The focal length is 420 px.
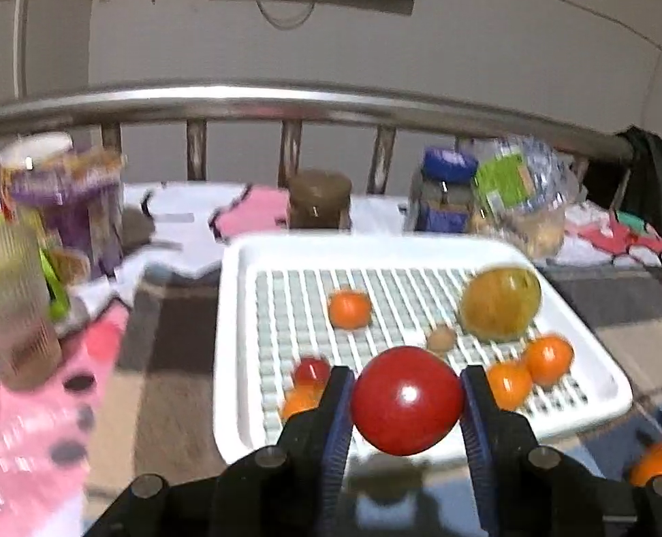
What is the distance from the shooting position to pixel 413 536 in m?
0.21

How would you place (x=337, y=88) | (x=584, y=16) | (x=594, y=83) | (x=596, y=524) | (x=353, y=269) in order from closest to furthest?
(x=596, y=524) → (x=353, y=269) → (x=337, y=88) → (x=584, y=16) → (x=594, y=83)

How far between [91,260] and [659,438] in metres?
0.56

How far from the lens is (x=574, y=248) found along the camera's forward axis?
55.6cm

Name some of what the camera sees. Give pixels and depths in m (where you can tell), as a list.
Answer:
- red tomato (406,401): 0.098 m
- glass cup (3,305)

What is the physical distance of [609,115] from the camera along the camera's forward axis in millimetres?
1687

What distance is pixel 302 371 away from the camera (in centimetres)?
27.4

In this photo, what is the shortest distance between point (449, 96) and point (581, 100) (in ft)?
2.34

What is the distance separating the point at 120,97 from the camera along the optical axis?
0.51m

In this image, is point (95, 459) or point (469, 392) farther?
point (95, 459)

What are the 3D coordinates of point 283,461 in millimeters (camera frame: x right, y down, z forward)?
(-11, 38, 77)

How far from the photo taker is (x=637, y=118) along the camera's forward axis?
1.70 meters

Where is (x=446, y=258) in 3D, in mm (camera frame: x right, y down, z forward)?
(126, -10, 446)

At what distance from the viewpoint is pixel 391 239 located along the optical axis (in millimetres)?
434

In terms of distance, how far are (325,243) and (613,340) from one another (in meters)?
0.33

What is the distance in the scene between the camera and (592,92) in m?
1.62

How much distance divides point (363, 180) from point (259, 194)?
123.1 centimetres

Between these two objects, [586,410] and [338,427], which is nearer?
[338,427]
